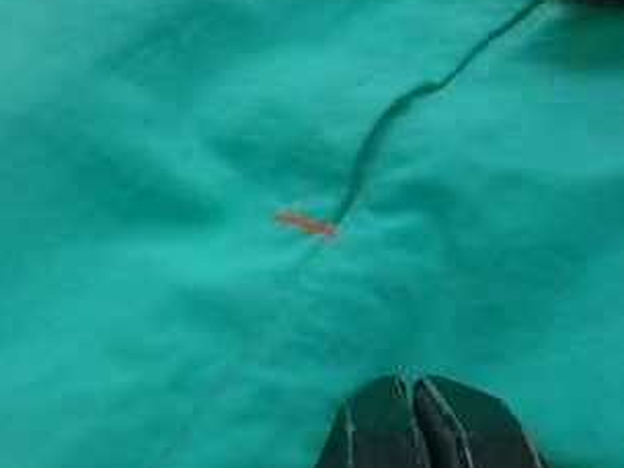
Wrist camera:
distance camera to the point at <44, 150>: 10.7 centimetres.
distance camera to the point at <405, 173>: 10.8 centimetres.
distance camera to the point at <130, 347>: 9.6 centimetres.
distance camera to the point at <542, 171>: 10.8 centimetres.
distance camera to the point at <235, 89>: 11.9 centimetres.
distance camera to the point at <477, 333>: 10.1 centimetres.
